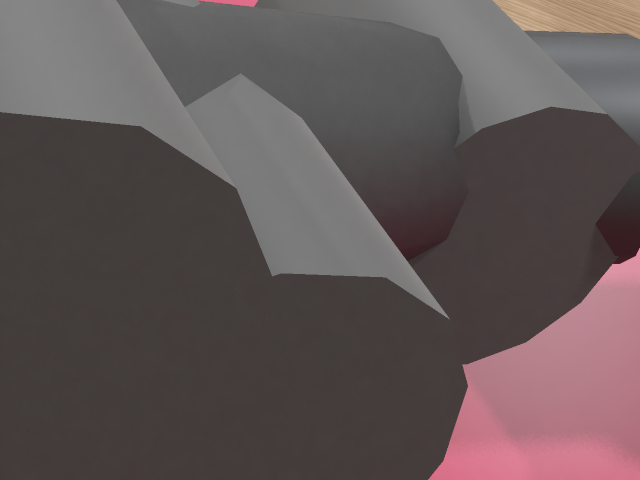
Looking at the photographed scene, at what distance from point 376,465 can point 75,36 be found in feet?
0.387

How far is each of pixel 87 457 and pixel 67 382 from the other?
2.1cm

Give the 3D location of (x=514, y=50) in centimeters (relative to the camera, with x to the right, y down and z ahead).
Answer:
(6.1, -5.9, 43.2)

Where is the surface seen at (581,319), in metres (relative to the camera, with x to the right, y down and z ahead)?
(0.110, 0.033, 0.582)

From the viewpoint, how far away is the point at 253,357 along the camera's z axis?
25.7 cm

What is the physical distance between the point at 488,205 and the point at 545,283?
0.050 metres

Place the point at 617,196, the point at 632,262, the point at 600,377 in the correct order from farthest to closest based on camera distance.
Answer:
the point at 632,262
the point at 600,377
the point at 617,196

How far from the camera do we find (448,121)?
397 millimetres

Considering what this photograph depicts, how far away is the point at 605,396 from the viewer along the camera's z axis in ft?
1.806

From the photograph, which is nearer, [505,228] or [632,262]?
[505,228]

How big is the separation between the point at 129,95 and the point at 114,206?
0.71 inches

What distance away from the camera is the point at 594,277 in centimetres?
46.7

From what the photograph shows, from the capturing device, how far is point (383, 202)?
1.190 feet

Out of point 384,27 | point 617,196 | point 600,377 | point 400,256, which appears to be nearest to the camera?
point 400,256

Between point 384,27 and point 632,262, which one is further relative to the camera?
point 632,262

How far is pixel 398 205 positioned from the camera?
373mm

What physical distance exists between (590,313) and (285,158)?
1.078 ft

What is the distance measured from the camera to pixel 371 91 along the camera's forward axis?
14.19 inches

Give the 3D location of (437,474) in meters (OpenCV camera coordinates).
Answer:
(0.044, 0.089, 0.524)

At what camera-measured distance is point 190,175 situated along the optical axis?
223 millimetres

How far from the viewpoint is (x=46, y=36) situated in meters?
0.225

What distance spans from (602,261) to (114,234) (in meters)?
0.271

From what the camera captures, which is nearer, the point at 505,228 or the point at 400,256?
the point at 400,256
